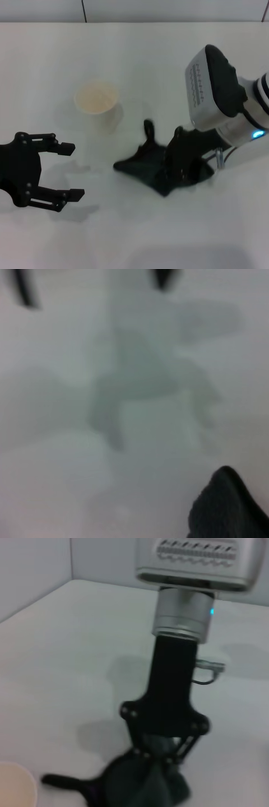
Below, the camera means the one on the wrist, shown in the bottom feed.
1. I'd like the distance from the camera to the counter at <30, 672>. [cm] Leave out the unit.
52.7
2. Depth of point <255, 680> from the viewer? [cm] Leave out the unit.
54.7
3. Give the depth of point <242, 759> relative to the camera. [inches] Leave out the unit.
15.8
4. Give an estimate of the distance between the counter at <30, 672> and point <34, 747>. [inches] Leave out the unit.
6.3
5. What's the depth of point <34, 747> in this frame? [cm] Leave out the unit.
39.8
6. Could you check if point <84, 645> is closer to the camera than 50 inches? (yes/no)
yes
